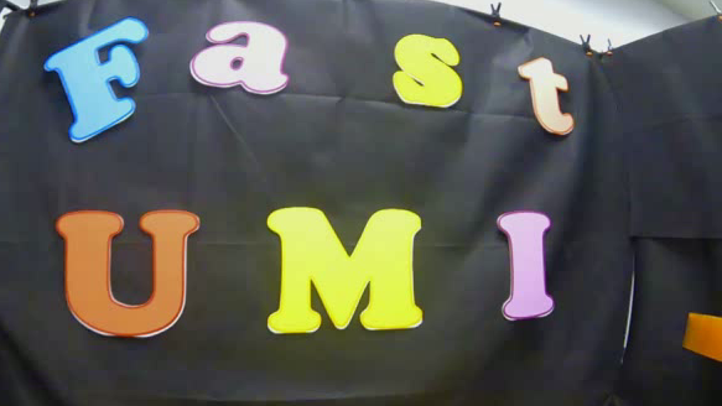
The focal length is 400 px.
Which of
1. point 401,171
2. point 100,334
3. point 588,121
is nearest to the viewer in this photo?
point 100,334

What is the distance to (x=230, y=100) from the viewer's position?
75.2 centimetres

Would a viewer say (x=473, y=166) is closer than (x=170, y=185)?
No

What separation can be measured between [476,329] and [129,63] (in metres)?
1.01

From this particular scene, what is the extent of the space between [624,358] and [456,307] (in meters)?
0.69

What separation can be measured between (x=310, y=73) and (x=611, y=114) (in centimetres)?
95.2

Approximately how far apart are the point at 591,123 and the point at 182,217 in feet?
3.72

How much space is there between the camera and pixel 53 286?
1.950ft

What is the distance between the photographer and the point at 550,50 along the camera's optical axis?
1036 mm

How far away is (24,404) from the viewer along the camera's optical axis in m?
0.52

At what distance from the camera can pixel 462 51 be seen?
930mm

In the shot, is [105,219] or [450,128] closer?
[105,219]

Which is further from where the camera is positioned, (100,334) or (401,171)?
(401,171)

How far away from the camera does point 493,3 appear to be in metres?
1.03

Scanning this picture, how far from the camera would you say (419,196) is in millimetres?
835

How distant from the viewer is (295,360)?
2.329ft

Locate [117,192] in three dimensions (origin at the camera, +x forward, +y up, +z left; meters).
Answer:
(0.663, 0.040, 0.465)

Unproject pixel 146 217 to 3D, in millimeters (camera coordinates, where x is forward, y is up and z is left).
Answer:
(670, -19, 401)

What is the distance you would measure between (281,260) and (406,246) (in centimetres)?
25.6

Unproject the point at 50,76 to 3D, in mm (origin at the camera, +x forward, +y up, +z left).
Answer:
(640, 363, 658)

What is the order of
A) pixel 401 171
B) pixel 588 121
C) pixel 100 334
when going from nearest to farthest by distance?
pixel 100 334, pixel 401 171, pixel 588 121

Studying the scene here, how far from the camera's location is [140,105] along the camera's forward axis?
697 millimetres

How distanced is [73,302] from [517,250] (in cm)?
97.1
